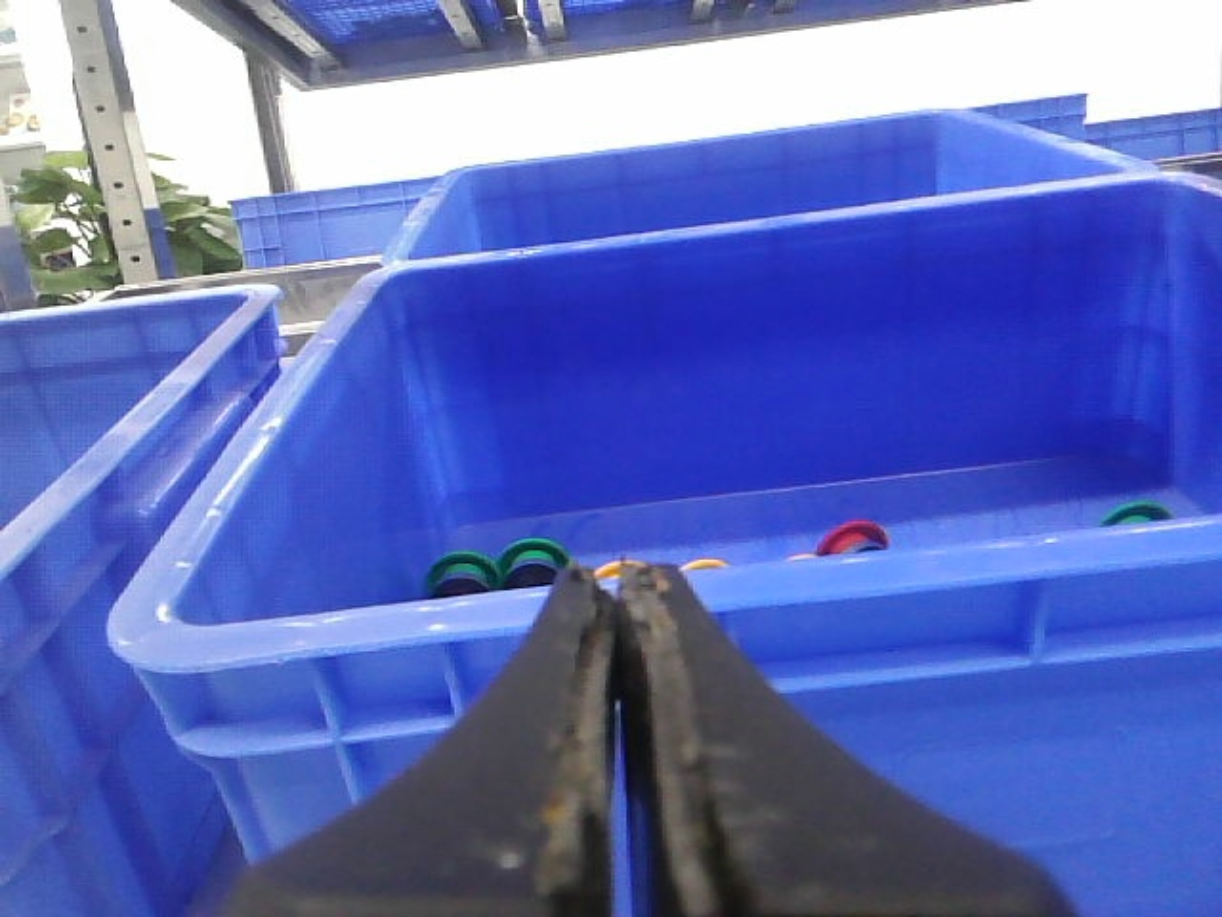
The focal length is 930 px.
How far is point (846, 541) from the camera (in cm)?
45.1
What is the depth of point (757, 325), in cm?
50.8
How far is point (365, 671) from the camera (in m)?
0.212
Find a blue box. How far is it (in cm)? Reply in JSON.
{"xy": [875, 161], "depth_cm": 80.2}
